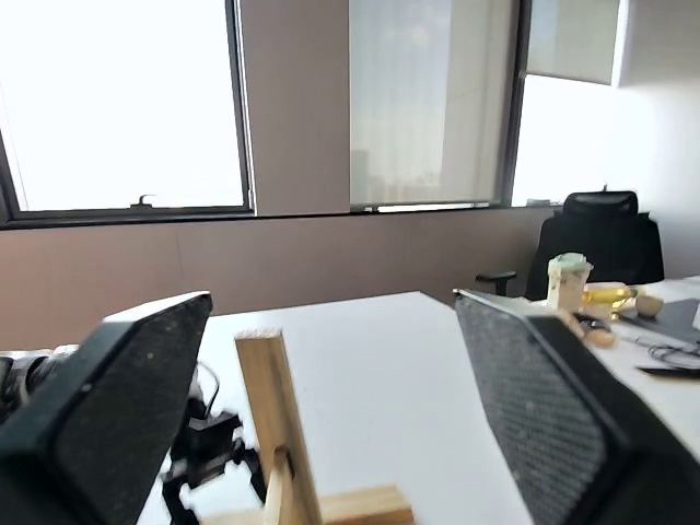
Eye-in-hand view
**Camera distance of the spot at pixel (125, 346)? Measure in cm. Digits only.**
6.5

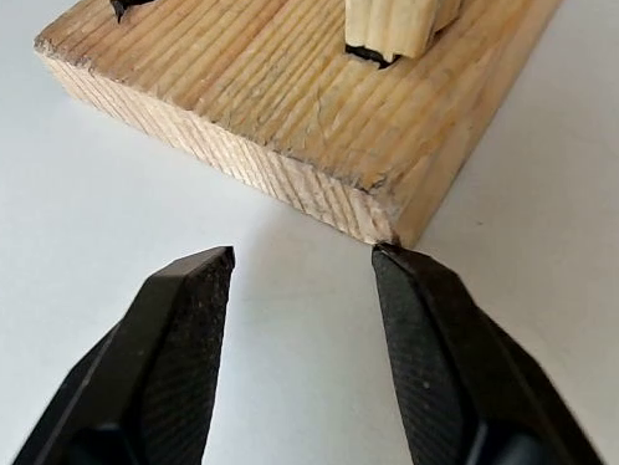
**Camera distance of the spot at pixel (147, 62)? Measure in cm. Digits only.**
12.1

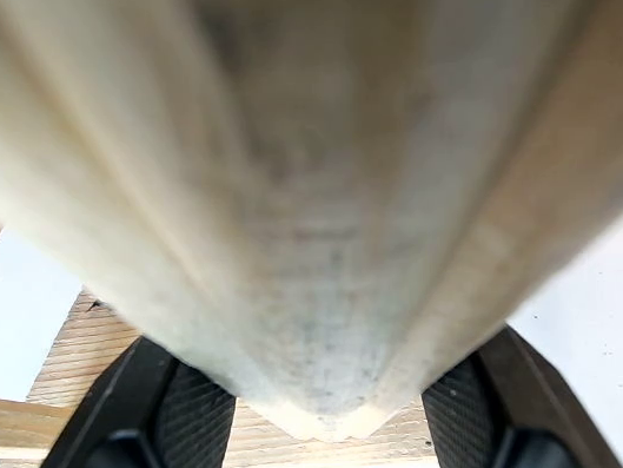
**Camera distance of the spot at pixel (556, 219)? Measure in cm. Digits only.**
4.8

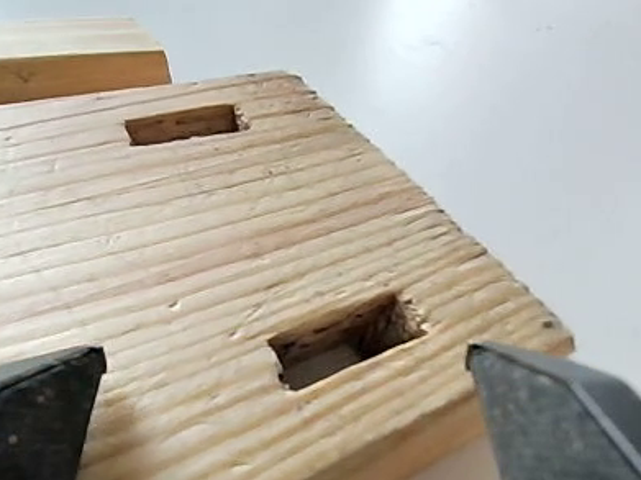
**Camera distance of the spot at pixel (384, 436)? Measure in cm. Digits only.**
9.1

